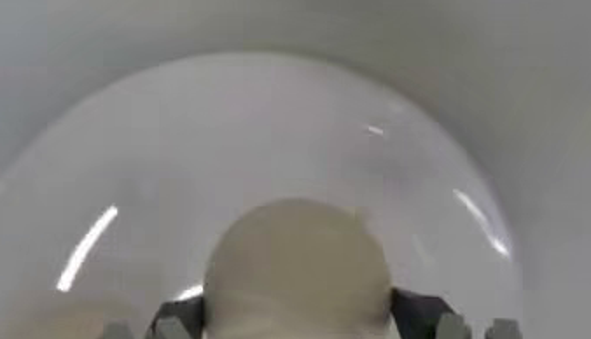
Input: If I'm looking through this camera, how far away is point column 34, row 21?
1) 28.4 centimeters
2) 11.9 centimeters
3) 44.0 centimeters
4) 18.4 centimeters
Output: 1
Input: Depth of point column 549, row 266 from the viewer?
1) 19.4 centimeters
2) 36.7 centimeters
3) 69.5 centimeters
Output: 2
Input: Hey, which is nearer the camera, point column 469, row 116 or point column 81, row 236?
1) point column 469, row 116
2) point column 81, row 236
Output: 2
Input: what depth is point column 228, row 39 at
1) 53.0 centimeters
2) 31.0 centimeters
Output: 2
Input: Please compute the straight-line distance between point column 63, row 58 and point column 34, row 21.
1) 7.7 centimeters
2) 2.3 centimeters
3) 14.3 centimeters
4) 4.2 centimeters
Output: 2
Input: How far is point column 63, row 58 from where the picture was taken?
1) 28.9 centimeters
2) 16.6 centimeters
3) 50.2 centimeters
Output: 1
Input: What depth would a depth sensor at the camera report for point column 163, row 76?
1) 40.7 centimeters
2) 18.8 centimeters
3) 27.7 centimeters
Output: 3
